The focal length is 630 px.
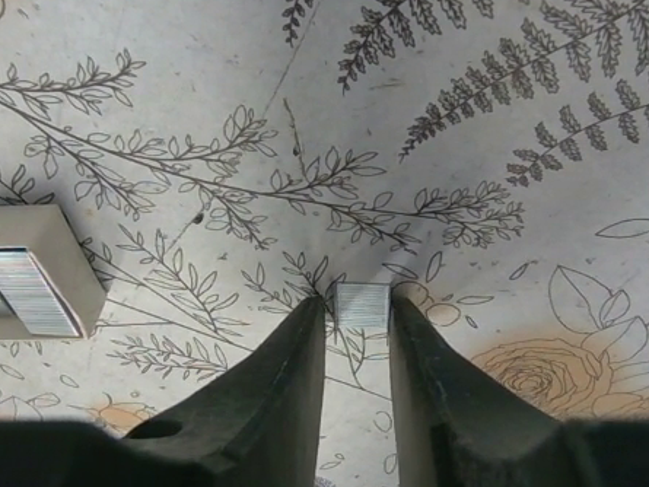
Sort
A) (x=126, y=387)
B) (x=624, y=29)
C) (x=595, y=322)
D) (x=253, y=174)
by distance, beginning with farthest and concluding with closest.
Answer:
1. (x=126, y=387)
2. (x=595, y=322)
3. (x=253, y=174)
4. (x=624, y=29)

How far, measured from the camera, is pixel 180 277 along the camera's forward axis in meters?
0.149

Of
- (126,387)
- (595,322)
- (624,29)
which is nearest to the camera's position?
(624,29)

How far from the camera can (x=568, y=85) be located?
10.8 cm

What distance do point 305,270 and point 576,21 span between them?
0.076 meters

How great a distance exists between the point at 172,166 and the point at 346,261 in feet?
0.139

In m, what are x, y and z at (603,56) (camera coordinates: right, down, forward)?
(0.047, -0.032, 0.103)

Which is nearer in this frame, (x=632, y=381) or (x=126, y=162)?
(x=126, y=162)

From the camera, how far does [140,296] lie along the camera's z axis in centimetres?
15.5

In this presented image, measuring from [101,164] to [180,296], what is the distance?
1.56 inches

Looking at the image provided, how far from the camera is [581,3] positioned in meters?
0.098

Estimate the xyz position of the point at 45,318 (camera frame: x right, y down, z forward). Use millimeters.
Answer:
(-61, 17, 142)

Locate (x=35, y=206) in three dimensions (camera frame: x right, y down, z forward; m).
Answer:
(-0.061, -0.008, 0.136)

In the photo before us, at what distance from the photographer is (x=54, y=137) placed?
124 millimetres

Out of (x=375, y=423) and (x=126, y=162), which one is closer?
(x=126, y=162)

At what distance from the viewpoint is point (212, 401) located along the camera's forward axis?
0.085m

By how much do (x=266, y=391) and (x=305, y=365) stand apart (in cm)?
2.0

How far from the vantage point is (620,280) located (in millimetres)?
139

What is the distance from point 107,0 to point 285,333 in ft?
0.211

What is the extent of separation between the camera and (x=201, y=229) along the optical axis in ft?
0.452

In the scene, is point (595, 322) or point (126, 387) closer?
point (595, 322)

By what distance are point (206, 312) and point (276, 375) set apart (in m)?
0.066

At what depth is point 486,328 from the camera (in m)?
0.153
